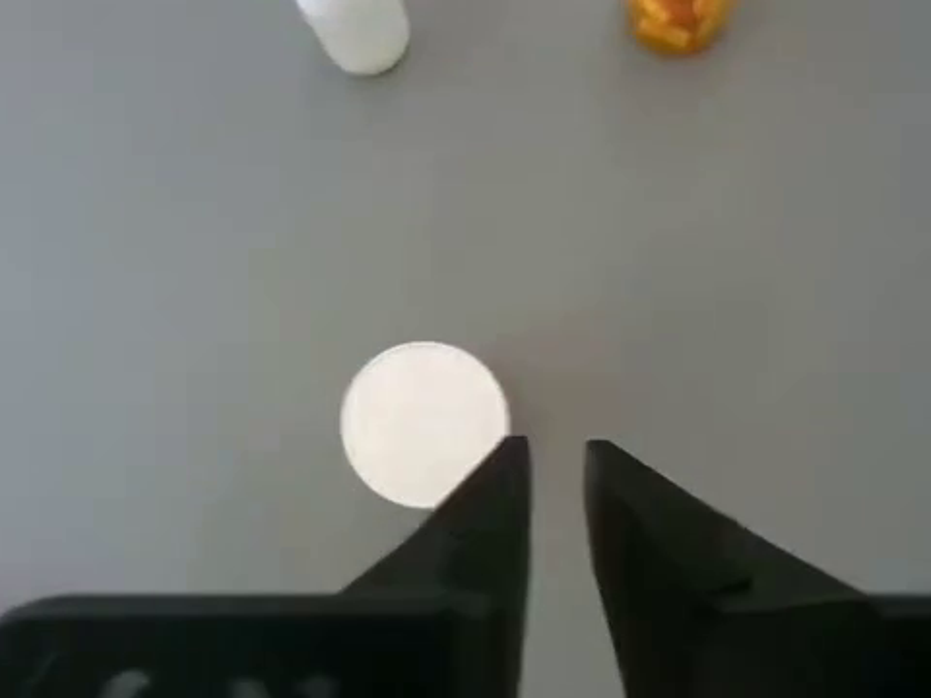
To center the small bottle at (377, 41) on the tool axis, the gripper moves 5cm left and 8cm up.
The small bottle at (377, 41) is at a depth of 22cm.
